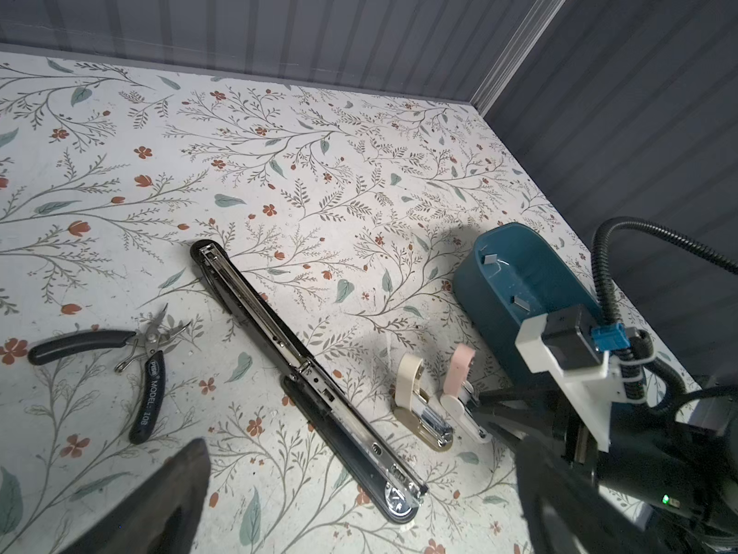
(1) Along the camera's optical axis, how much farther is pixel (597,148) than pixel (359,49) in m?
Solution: About 0.088 metres further away.
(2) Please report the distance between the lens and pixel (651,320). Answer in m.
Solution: Roughly 0.636 metres.
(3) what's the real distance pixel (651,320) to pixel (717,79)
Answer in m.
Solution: They're about 0.399 metres apart.
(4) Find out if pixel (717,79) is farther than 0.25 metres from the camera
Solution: yes
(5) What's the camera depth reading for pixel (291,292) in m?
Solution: I'd say 0.324 metres.
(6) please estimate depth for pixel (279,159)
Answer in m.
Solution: Looks like 0.412 metres.
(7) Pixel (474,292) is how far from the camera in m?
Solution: Approximately 0.380 metres.
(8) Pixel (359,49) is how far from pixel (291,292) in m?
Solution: ~0.476 metres
